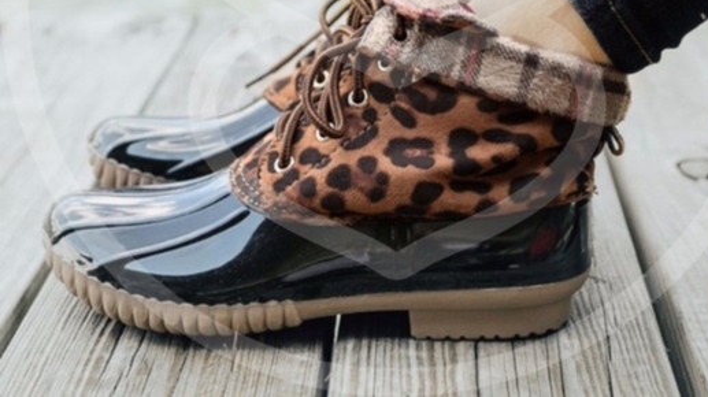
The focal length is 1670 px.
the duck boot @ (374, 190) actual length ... 12.4 inches
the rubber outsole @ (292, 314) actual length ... 11.0 inches
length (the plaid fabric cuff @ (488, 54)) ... 5.4 inches
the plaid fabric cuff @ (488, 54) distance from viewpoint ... 33.8 inches
